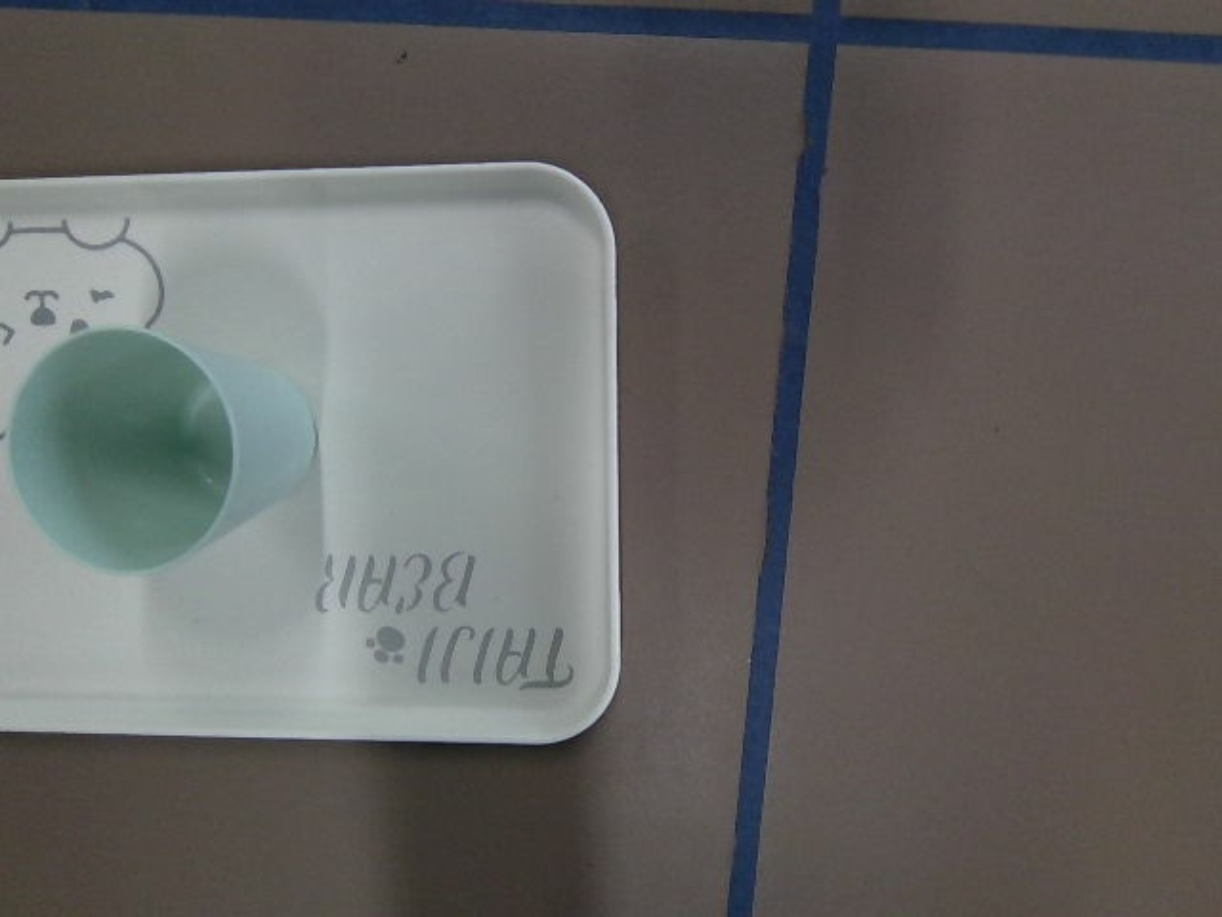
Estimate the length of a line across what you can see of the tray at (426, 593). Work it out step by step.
Physical span ≈ 22.3 cm
Edges: (309, 170), (309, 736)
Apparent span = 736 - 170 = 566 px
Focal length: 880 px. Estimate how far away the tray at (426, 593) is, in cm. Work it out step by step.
Depth = focal length · physical span / apparent span = 880 · 22.3 / 566 = 34.7 cm
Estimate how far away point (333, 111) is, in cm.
34.1
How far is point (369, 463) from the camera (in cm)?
35.1
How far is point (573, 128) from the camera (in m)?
0.335
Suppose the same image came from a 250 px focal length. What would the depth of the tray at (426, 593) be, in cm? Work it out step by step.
Depth = focal length · physical span / apparent span = 250 · 22.3 / 566 = 9.8 cm
